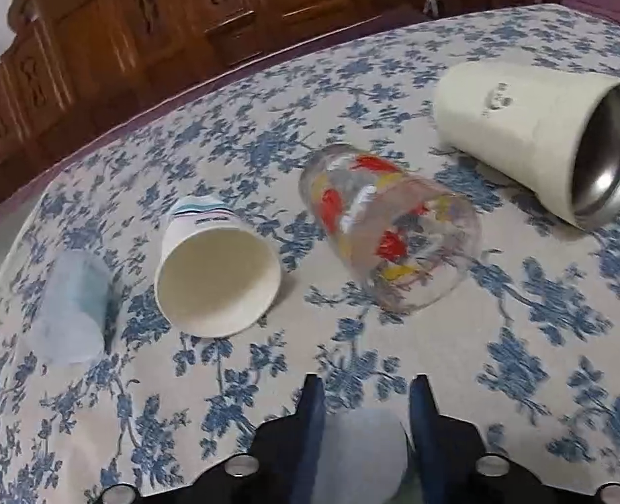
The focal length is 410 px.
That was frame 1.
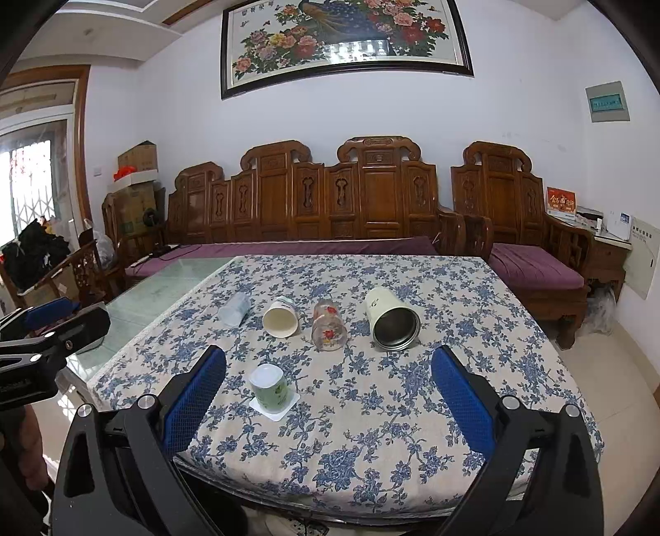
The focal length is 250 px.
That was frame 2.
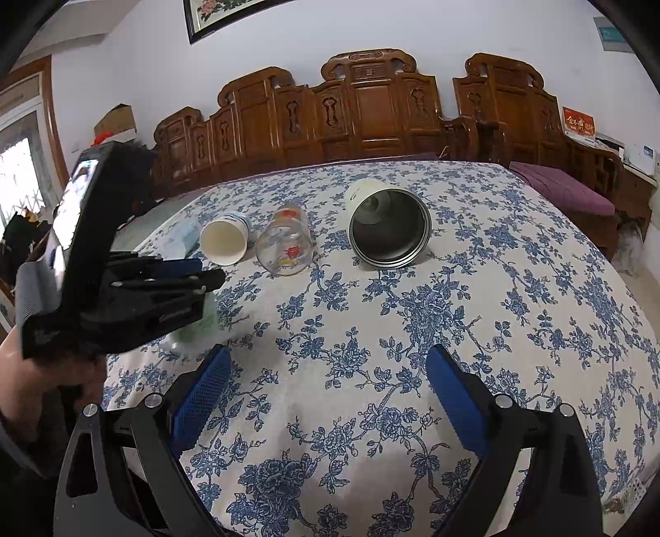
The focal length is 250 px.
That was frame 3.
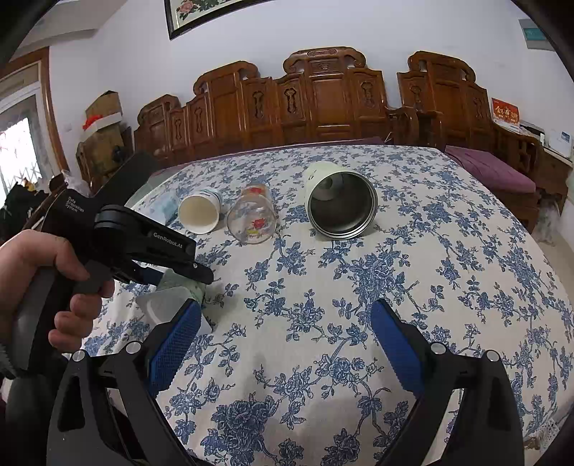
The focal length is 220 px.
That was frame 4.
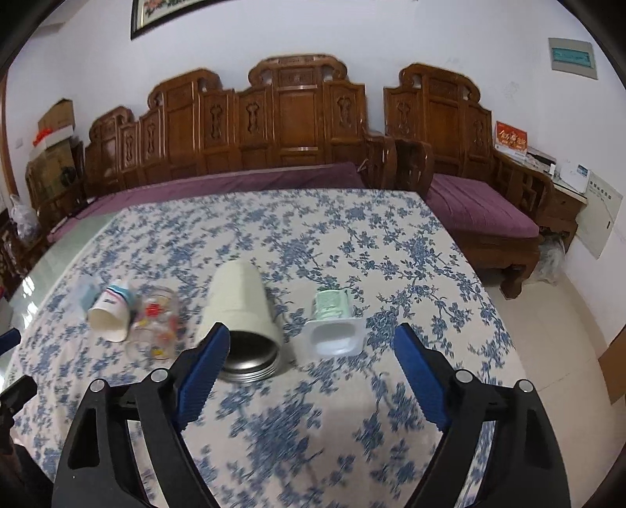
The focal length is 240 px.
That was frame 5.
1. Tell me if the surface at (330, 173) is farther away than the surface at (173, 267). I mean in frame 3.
Yep
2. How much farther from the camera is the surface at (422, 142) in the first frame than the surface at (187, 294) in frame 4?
138 mm
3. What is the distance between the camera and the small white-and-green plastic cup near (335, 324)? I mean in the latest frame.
238 mm
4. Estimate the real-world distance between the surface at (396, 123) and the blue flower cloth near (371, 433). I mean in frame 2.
1627 mm
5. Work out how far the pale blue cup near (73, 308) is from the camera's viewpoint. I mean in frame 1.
257 mm
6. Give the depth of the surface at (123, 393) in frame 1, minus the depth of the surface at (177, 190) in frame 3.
-1388 mm
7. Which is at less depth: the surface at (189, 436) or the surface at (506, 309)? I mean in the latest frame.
The surface at (189, 436)
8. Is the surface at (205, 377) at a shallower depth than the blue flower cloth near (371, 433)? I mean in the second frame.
Yep
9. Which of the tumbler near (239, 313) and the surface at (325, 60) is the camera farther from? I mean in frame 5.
The surface at (325, 60)
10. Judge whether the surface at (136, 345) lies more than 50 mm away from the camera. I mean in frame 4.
Yep
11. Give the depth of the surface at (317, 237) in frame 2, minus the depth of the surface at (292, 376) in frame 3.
1424 mm
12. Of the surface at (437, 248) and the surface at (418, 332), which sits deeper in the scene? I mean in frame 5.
The surface at (437, 248)
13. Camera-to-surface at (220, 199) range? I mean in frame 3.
670 mm
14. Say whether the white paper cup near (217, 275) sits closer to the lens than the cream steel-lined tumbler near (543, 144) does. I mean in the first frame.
Nope
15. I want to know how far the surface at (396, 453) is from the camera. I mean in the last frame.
169 mm
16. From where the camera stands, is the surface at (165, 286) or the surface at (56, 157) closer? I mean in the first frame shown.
The surface at (165, 286)
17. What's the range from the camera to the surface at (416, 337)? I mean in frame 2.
440 mm
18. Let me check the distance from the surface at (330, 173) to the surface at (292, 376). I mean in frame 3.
588 mm
